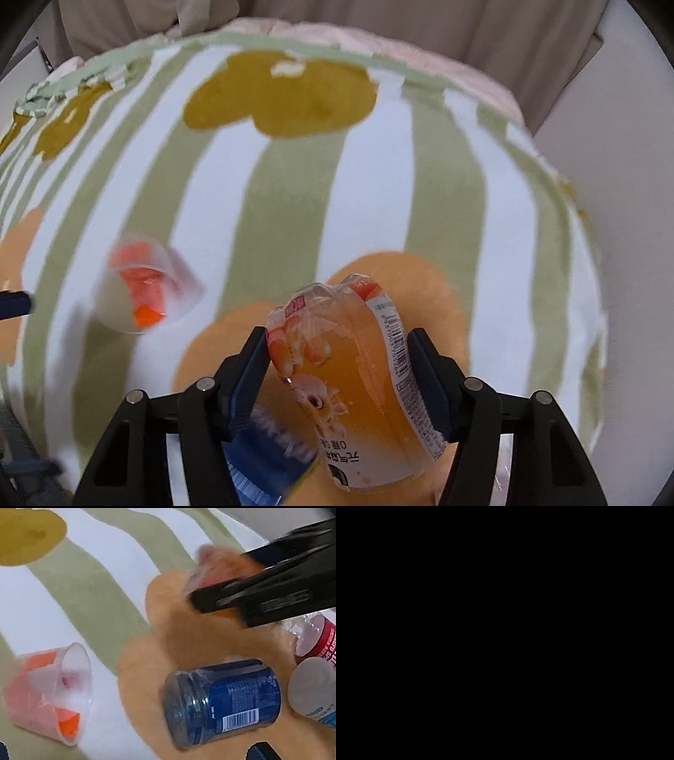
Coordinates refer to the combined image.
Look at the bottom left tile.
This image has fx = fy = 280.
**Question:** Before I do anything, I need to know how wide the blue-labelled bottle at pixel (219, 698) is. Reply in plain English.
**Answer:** The width of the blue-labelled bottle at pixel (219, 698) is 2 inches.

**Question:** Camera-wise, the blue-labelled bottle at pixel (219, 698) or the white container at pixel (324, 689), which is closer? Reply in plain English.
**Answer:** Between the blue-labelled bottle at pixel (219, 698) and the white container at pixel (324, 689), the lens is nearest to the blue-labelled bottle.

